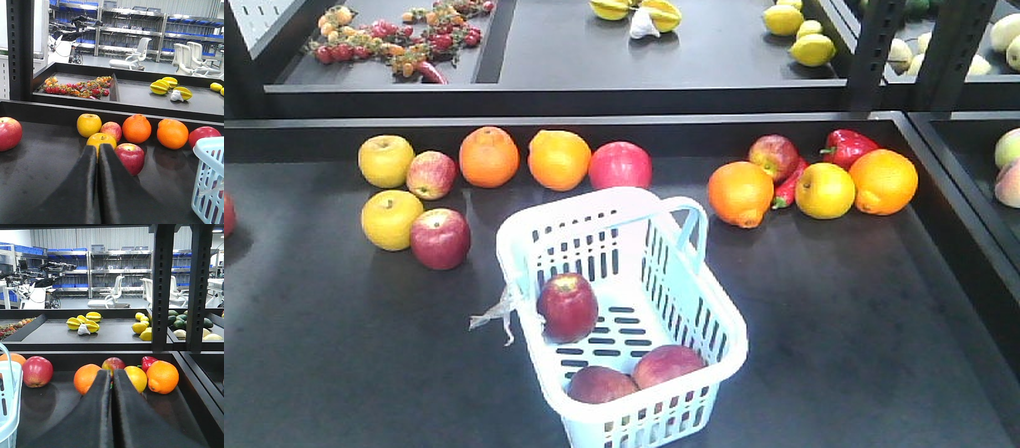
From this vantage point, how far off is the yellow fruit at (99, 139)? 62.4 cm from the camera.
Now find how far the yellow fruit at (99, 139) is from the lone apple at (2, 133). Roughly 25.1 cm.
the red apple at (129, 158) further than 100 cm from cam No.
